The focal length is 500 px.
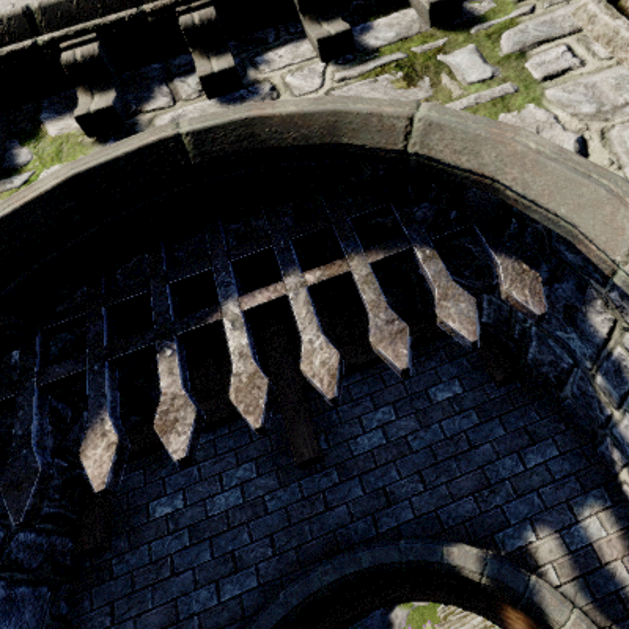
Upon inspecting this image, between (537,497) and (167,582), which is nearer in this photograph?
(537,497)

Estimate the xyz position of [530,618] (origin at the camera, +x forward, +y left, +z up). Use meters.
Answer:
(3.97, -1.77, -2.46)

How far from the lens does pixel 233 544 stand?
16.0 ft

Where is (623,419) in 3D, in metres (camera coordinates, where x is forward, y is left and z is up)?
(3.66, -2.42, -0.82)

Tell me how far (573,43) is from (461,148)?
163cm

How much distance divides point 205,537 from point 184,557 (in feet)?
0.76

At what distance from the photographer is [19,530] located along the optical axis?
453 centimetres

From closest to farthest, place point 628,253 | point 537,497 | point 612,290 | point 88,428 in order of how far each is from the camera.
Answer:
point 628,253
point 612,290
point 88,428
point 537,497

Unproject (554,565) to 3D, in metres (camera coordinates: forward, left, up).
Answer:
(4.05, -2.02, -2.10)

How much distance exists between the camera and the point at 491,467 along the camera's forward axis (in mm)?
4578

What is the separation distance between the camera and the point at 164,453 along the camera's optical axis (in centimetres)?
554

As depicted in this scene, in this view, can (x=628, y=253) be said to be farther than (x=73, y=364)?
No

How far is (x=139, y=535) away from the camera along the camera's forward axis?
516 cm

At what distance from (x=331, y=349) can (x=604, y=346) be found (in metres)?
2.00

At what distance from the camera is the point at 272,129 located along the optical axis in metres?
3.61

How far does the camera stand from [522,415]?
187 inches

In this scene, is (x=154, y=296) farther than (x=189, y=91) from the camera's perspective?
No

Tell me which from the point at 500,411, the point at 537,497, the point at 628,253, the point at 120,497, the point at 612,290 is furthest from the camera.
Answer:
the point at 120,497

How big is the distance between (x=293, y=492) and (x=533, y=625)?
2.34 m

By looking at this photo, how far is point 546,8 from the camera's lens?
395cm

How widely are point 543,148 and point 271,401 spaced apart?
237 centimetres

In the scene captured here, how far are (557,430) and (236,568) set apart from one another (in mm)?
3205

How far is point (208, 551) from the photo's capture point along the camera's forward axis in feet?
16.1
